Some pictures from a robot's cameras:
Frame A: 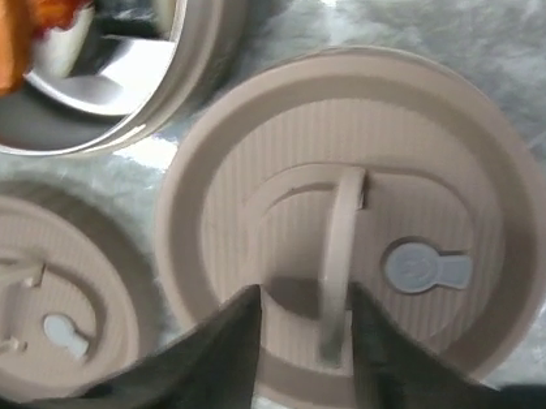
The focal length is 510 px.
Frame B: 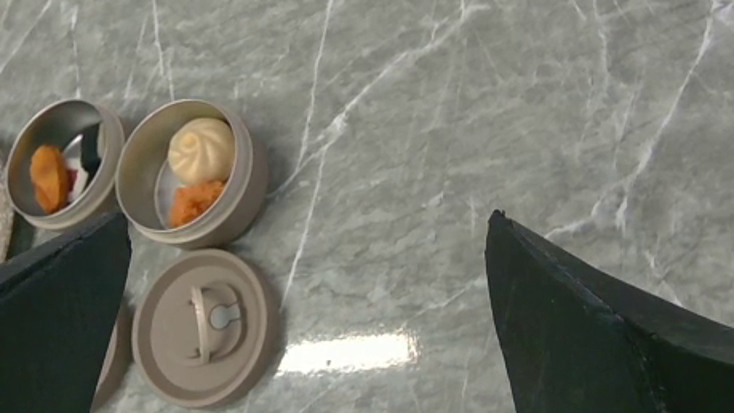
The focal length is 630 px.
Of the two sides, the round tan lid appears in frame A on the right.
